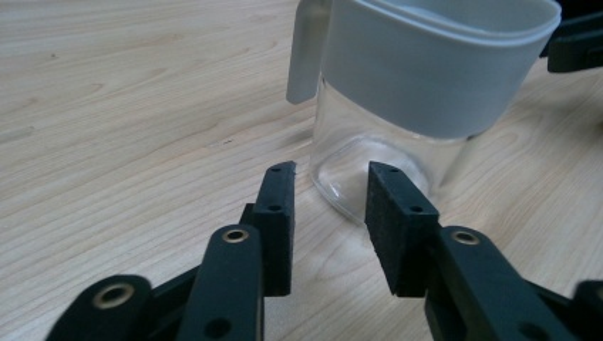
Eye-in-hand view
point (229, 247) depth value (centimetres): 6.5
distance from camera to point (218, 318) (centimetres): 4.7
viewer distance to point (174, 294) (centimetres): 6.0
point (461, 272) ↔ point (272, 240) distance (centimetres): 4.2
